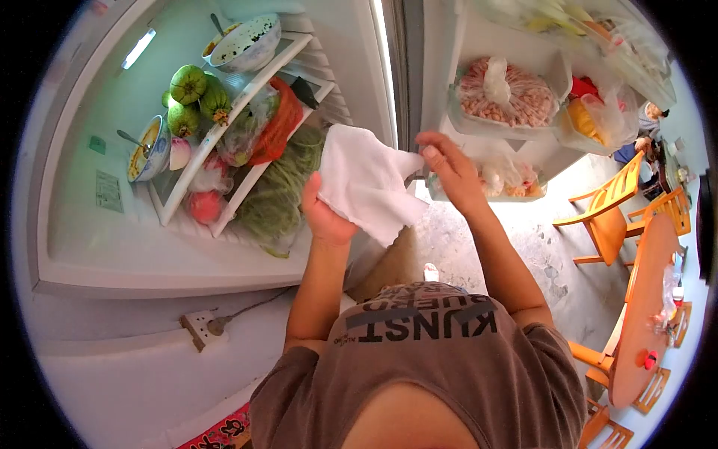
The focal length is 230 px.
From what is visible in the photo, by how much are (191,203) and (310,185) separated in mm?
300

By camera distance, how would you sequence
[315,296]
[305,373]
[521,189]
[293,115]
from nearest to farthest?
[305,373]
[315,296]
[293,115]
[521,189]

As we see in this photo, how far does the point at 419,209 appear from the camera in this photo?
0.964ft

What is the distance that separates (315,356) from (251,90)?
41.0cm

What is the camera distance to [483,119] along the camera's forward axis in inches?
10.98

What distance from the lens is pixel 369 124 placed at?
0.551 metres

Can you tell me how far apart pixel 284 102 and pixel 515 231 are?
1.599 m

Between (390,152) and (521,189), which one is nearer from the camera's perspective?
(390,152)

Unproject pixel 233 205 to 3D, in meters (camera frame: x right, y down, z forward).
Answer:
(-0.270, -0.044, 0.422)

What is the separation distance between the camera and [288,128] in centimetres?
40.0

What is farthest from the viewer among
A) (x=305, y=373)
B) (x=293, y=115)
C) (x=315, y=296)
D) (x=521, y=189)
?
(x=521, y=189)

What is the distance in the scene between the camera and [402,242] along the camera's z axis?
1471 millimetres

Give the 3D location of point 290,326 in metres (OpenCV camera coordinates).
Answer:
(-0.132, 0.179, 0.371)

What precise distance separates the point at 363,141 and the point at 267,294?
1.695 ft

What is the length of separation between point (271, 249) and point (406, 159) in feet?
1.479

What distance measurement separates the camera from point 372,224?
312 millimetres

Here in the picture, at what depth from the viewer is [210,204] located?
0.376 meters

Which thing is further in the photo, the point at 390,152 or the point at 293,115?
the point at 293,115

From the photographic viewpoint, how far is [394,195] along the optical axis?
0.928 ft

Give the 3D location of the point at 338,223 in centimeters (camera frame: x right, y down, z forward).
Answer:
(-3.7, -0.4, 32.8)

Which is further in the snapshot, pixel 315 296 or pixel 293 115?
pixel 293 115

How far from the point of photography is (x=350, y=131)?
273 mm

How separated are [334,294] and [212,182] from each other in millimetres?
300
